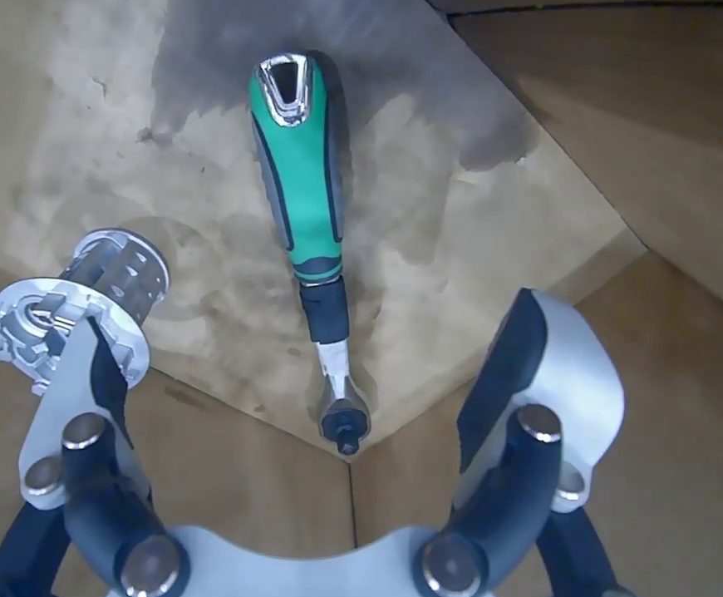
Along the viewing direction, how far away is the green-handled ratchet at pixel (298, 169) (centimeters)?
The camera is 13.6 centimeters from the green-handled ratchet at pixel (298, 169).
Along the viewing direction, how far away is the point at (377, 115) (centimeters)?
The camera is 15.1 centimeters from the point at (377, 115).
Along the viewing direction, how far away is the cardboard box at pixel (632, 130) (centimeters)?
The camera is 10.1 centimeters from the cardboard box at pixel (632, 130).
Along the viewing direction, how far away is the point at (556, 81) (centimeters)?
The camera is 11.1 centimeters from the point at (556, 81).
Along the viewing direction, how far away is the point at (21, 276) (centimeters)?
The camera is 17.6 centimeters from the point at (21, 276).
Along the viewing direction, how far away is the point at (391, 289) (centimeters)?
The camera is 20.3 centimeters from the point at (391, 289).
